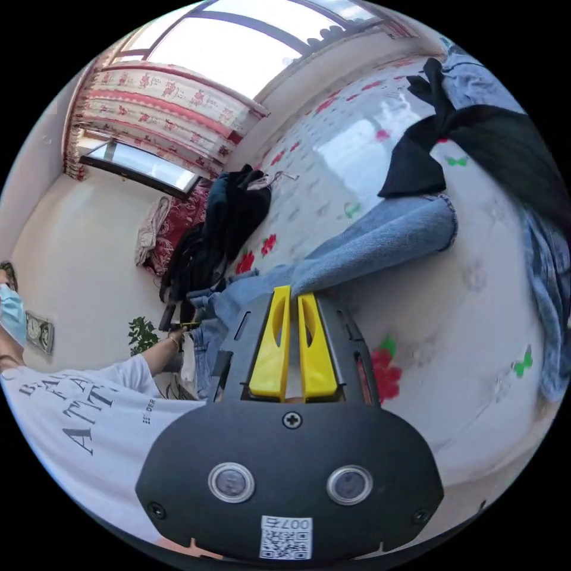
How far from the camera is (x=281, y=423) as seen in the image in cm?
4.3

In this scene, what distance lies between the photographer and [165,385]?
1209mm

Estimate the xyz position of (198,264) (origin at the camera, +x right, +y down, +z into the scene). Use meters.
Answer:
(-0.480, -0.143, 0.840)

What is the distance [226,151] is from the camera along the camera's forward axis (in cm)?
137.3

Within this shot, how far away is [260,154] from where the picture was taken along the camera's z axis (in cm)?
143.9

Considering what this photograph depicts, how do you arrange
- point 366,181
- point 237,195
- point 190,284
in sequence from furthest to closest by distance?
point 190,284 > point 237,195 > point 366,181

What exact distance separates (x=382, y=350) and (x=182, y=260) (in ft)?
3.144

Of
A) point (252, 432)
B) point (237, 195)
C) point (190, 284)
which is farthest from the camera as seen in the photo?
point (190, 284)

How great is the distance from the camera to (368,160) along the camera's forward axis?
0.358 meters

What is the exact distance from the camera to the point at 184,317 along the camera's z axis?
4.363 feet

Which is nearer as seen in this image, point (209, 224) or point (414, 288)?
point (414, 288)

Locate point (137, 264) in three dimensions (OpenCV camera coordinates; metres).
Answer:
(-1.628, -0.287, 1.396)

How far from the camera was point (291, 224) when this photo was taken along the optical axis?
54.3 cm

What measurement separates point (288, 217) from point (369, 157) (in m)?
0.339

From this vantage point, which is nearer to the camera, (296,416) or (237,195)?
(296,416)

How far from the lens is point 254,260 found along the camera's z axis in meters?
0.670

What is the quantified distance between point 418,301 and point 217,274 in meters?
0.931

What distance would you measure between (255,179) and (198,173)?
1.453m

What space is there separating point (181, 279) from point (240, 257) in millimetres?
376

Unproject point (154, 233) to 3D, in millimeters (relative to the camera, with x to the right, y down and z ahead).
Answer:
(-1229, -533, 1225)

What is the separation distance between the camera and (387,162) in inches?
12.04

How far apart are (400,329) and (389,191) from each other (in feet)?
0.940

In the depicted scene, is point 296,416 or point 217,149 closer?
point 296,416
